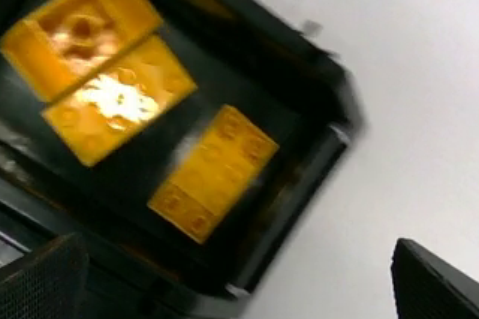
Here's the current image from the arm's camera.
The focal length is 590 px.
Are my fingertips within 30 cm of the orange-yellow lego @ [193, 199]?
yes

